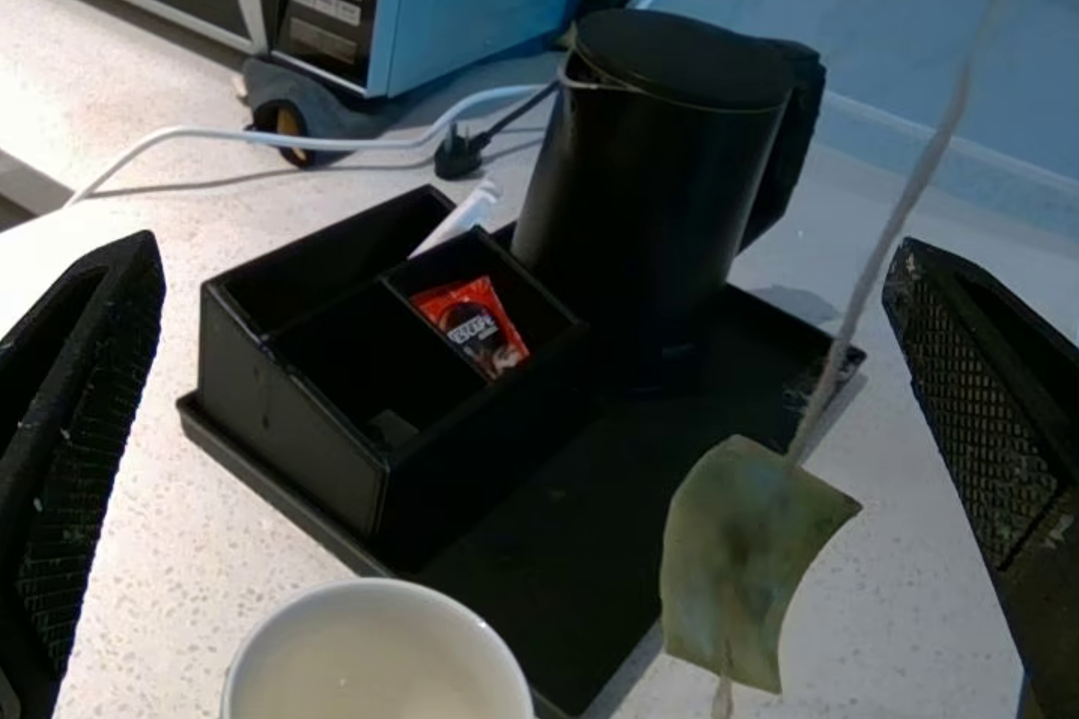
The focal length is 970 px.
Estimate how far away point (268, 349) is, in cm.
41.2
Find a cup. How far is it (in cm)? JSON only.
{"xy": [375, 712], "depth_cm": 30.7}
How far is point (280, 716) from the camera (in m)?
0.286
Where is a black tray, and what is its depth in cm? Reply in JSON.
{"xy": [548, 569], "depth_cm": 43.3}
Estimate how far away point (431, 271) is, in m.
0.478
